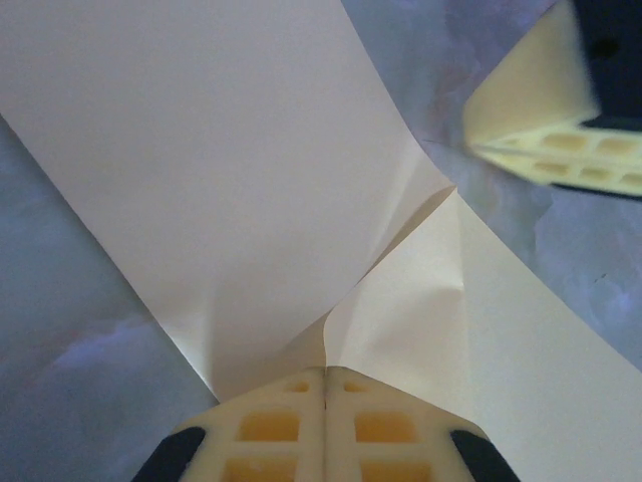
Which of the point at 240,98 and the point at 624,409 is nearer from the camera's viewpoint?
the point at 240,98

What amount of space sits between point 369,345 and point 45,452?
74 millimetres

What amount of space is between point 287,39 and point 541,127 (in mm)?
77

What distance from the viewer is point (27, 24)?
0.09m

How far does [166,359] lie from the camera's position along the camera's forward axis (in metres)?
0.08

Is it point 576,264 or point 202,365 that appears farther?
point 576,264

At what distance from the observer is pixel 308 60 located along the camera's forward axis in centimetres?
12.2

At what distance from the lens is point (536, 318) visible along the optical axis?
0.456ft

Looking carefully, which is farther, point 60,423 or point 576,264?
point 576,264

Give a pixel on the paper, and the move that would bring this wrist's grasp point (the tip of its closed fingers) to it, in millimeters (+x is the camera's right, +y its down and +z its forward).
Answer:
[222,171], offset (-26, -48, 5)

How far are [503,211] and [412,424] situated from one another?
0.10 m

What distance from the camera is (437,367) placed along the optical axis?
0.378 feet

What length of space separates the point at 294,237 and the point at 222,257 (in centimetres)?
2.0

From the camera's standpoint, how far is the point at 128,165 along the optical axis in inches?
3.58

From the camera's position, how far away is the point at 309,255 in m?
0.11

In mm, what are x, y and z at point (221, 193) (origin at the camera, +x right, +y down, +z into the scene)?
(-25, -12, 99)

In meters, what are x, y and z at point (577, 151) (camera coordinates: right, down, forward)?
(0.071, -0.025, 0.108)

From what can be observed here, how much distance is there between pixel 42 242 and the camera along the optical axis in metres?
0.08
